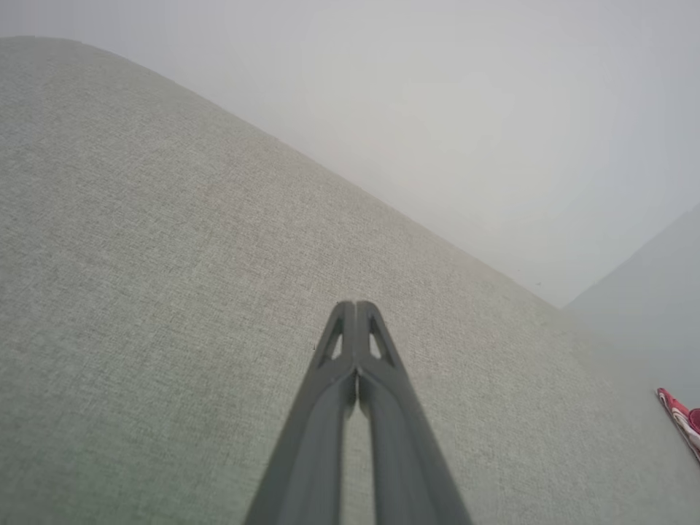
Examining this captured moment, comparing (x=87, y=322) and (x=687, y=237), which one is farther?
(x=687, y=237)

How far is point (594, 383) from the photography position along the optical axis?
15.25 inches

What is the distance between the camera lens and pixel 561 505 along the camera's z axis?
240 mm

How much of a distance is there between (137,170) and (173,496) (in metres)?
0.210

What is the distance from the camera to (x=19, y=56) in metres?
0.305

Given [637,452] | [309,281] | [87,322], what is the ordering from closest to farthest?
[87,322] → [309,281] → [637,452]

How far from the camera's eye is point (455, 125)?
23.23 inches

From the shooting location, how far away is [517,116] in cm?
57.2

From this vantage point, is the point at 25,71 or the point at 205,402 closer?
the point at 205,402

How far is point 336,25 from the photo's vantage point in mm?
517

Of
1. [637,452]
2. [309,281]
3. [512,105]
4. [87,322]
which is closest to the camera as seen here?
[87,322]

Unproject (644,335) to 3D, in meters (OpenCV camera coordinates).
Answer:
(0.731, 0.182, 0.852)

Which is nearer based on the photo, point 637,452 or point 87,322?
point 87,322

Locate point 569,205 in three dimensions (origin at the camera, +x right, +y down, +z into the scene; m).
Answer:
(0.417, -0.108, 0.662)

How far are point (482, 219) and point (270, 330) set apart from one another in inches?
22.82

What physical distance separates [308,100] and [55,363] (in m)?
0.533

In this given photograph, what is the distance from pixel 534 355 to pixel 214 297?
31.0 cm

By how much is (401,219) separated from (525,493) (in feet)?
0.959

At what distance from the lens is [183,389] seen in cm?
17.4

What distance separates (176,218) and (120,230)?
36 millimetres

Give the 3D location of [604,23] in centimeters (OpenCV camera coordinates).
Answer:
(36.9, -34.7, 48.3)

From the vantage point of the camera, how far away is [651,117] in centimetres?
55.6

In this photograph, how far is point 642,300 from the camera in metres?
0.784
